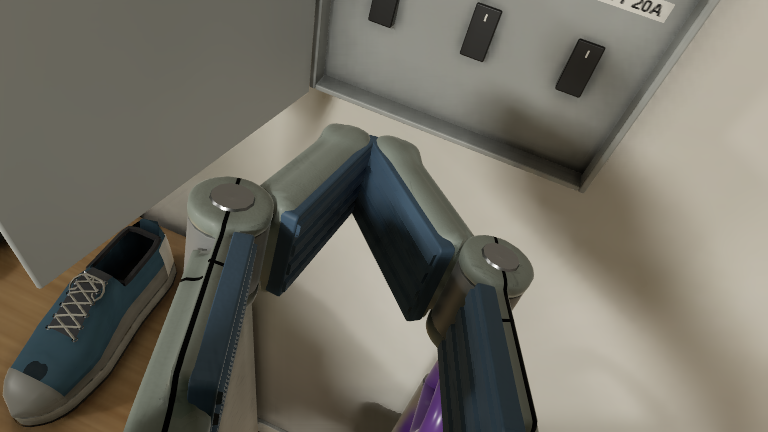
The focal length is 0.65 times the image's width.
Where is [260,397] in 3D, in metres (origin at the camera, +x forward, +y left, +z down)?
(1.287, 0.315, 0.463)

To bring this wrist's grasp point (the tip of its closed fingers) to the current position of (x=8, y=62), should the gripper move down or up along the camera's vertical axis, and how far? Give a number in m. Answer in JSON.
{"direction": "up", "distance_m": 0.057}

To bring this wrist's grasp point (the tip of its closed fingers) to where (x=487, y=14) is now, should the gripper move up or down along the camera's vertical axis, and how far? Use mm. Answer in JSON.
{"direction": "up", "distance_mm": 141}

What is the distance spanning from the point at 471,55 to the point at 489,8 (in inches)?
1.43

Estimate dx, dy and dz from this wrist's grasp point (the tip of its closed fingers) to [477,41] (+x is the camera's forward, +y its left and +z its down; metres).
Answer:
(0.257, -0.077, -0.125)

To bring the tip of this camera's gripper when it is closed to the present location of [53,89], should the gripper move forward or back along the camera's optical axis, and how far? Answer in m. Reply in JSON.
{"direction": "forward", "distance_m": 0.109}

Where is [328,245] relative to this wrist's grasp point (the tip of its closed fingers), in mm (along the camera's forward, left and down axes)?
(595, 74, 50)

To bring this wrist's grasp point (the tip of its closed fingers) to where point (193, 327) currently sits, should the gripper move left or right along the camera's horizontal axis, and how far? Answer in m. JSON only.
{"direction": "left", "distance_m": 0.020}

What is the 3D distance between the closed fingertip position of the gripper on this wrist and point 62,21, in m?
0.18

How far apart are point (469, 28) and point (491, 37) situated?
1.8cm

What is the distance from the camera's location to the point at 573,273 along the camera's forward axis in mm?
583

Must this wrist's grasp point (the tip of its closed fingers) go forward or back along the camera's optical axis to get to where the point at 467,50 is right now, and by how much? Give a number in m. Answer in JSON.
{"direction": "forward", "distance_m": 0.263}

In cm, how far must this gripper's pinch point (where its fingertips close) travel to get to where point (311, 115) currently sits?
45.4

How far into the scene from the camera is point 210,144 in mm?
364

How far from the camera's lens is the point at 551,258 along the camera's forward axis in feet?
1.90

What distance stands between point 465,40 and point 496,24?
0.084 ft

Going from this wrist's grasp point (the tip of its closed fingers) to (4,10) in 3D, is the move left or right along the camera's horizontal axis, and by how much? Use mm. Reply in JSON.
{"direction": "left", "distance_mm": 145}

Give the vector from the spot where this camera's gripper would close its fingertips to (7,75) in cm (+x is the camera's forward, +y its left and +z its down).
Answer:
(8.7, 15.4, -5.2)

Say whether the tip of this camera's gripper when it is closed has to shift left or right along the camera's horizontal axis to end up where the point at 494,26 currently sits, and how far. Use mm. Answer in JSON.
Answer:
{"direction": "right", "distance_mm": 88}

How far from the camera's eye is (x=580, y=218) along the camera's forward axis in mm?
525
